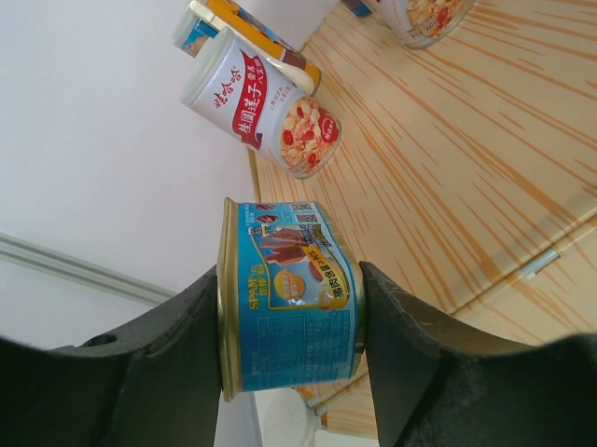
> Estimate the real-world distance between the surface at column 562, row 203 and the surface at column 160, row 100. Answer in centimetres.
56.0 cm
> Can you measure the surface at column 97, row 244 to the surface at column 156, row 331 in centimetres?
70.3 cm
> Estimate the distance from the camera to the surface at column 97, row 244. Answer in centimetres.
68.5 cm
> Which one is closer to the lens, the surface at column 160, row 100 or the surface at column 221, row 428, in this image?
the surface at column 160, row 100
> How much further from the camera does the surface at column 68, row 332 appear to be than the surface at column 562, row 203 in centimetres?
46.6 cm
> Compute the depth of the surface at column 349, row 299 in camera coordinates. Answer in centimetres.
12.2 cm
> what is distance between the surface at column 68, row 332 and the surface at column 349, row 299
Answer in centimetres.
65.5 cm
